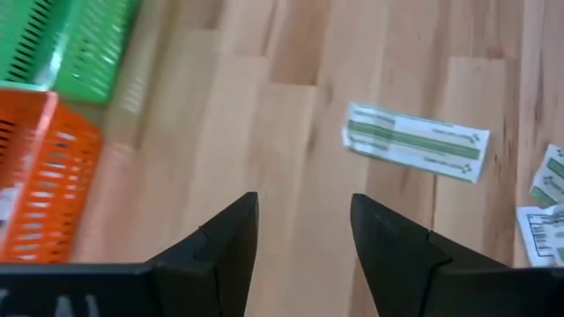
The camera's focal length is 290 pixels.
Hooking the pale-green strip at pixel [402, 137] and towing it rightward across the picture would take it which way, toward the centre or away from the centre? away from the centre
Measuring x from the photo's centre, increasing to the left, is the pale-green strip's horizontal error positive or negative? negative
